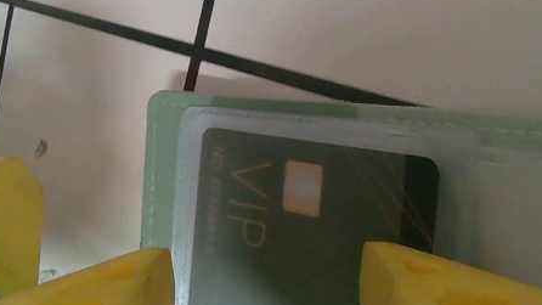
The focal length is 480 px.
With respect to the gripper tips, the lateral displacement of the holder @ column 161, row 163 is 0.03 metres left.
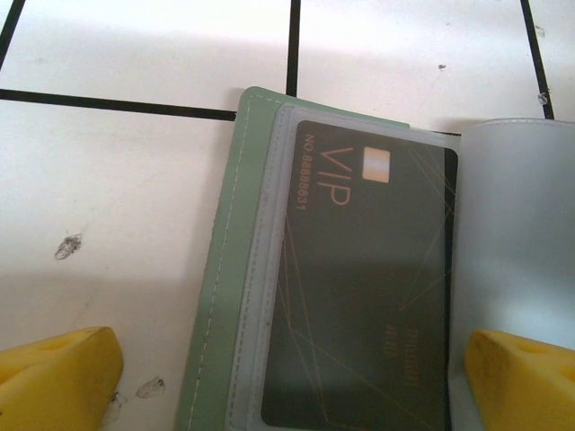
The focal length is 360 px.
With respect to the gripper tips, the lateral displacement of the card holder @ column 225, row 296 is 0.02 metres left.
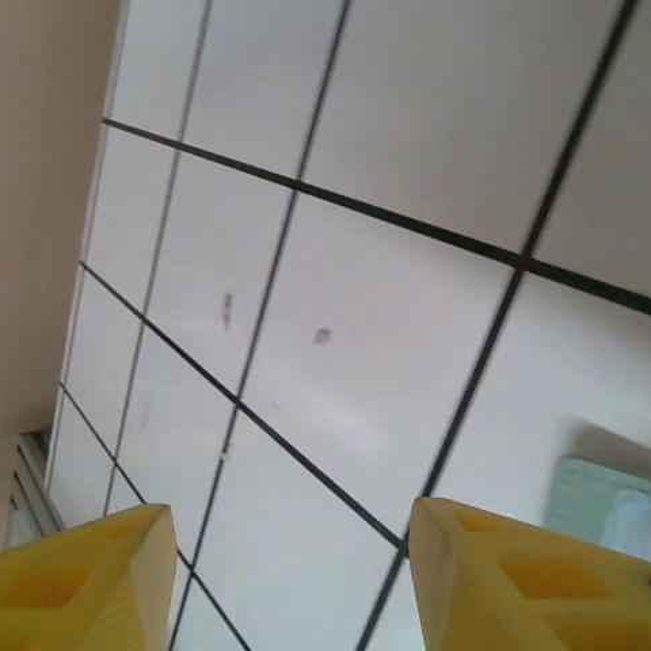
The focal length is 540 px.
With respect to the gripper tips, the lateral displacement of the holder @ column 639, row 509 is 0.08 metres right.
